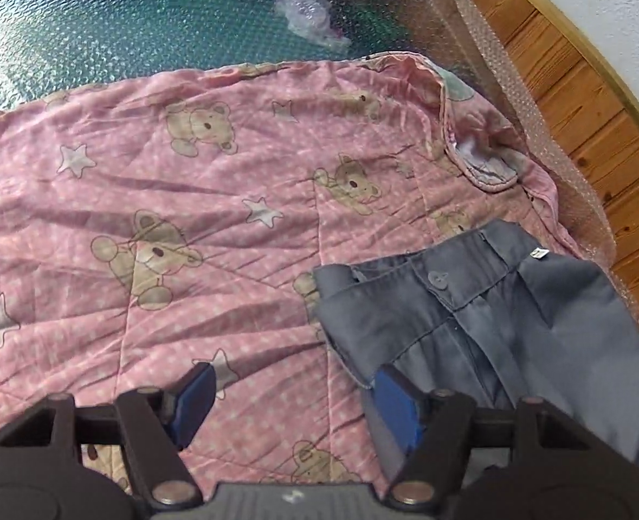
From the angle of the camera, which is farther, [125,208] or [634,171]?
[634,171]

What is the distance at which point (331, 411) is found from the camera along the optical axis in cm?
22.5

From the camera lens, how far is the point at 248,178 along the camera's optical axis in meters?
0.281

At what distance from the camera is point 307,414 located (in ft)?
0.712

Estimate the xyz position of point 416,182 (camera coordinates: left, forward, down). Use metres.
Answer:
(-0.098, 0.392, -0.078)

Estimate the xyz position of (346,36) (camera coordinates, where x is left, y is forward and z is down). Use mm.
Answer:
(-40, 483, -302)

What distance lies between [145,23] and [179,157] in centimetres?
19.9

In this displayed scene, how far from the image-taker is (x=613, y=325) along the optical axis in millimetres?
334

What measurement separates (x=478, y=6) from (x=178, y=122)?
0.472 m

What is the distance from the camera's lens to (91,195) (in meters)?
0.211

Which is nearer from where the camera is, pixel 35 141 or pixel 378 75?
pixel 35 141

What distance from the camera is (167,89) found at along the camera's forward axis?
0.276 metres

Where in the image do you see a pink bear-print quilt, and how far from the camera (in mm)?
(130, 247), 211 mm

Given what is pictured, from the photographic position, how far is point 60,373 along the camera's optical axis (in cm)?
16.0

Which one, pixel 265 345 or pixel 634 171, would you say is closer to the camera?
pixel 265 345

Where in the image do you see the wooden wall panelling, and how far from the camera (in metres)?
(618, 171), 0.446 metres

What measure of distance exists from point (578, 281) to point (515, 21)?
1.204 ft

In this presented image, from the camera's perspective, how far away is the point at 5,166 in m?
0.188
